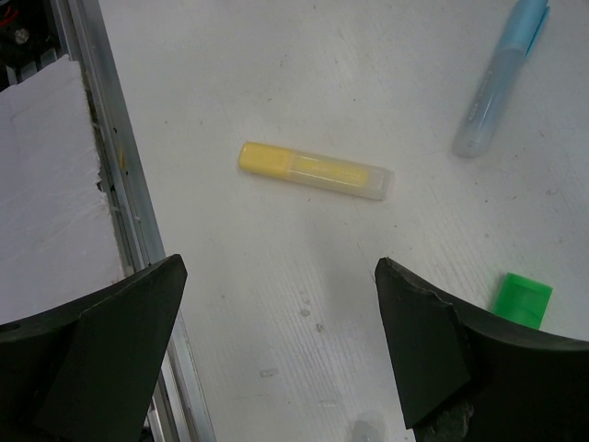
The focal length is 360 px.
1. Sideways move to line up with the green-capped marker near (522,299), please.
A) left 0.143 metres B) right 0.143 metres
B) right 0.143 metres
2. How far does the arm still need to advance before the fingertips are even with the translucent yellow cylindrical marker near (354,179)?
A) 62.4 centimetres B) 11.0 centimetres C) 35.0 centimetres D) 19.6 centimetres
B) 11.0 centimetres
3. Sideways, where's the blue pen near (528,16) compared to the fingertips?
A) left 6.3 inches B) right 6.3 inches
B) right 6.3 inches
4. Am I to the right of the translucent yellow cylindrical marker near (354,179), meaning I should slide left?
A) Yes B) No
B) No
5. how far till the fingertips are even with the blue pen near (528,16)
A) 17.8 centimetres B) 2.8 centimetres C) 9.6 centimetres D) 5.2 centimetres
A) 17.8 centimetres
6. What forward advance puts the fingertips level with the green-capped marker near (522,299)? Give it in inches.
0.8 inches
